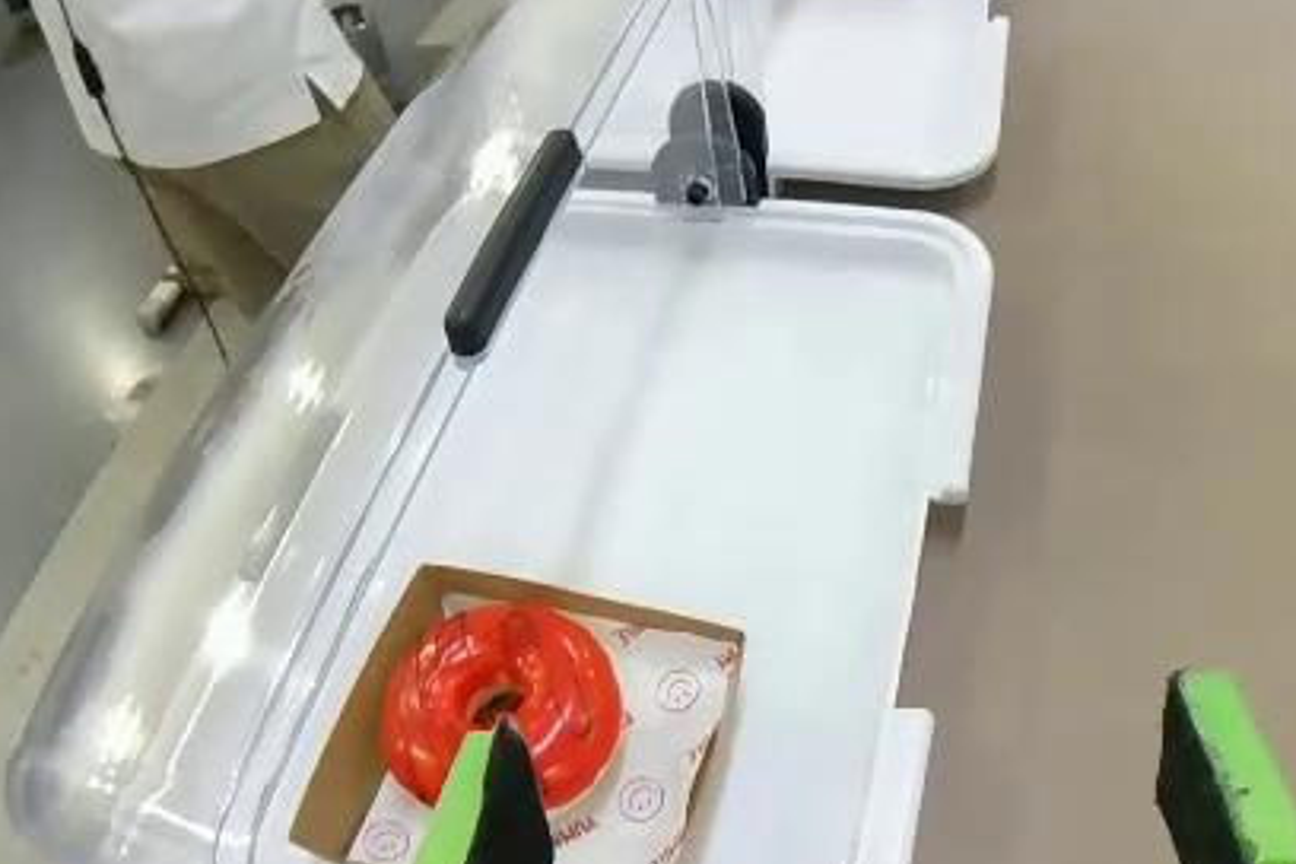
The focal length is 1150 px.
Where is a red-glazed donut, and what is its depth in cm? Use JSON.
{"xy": [525, 662], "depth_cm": 42.1}
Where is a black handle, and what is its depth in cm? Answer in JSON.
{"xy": [497, 274], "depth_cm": 35.2}
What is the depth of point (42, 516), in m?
1.583
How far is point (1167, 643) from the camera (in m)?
0.457
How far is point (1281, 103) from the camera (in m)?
0.739
